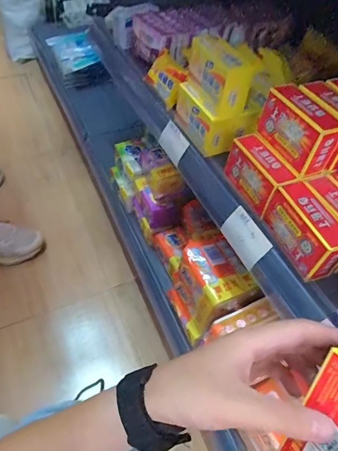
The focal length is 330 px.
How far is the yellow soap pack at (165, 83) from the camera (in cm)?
54.9
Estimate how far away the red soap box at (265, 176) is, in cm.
40.5
